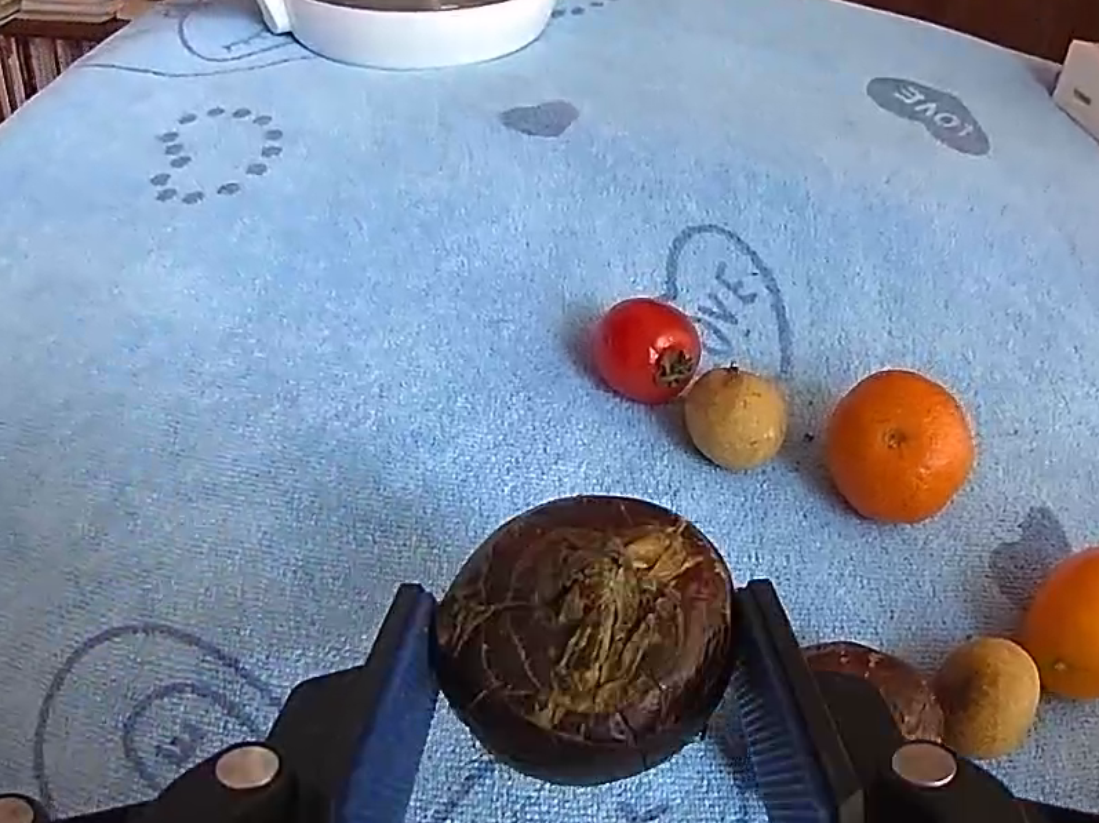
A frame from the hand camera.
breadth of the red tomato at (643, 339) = 29 mm
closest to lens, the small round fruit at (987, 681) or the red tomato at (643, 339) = the small round fruit
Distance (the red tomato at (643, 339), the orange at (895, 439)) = 71 mm
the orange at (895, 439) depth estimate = 201 mm
